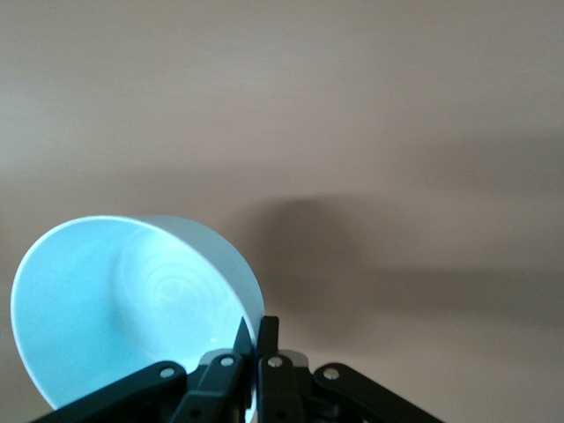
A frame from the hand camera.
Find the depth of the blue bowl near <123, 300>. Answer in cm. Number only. 18.7
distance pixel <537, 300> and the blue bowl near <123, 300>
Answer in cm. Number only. 23.6
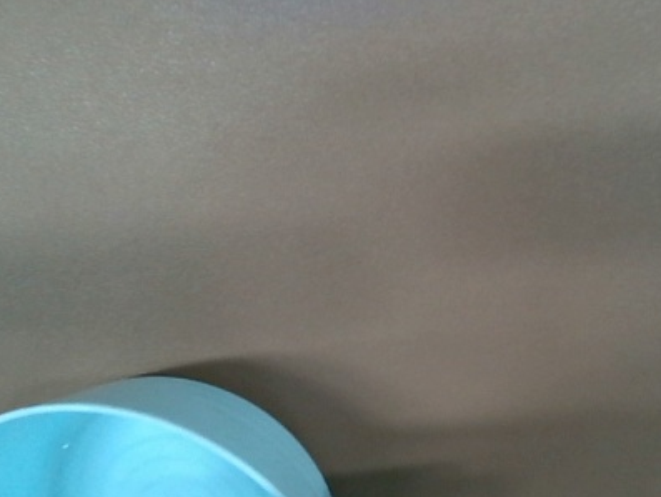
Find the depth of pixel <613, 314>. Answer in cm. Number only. 16.3
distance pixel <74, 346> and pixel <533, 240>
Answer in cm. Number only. 13.4
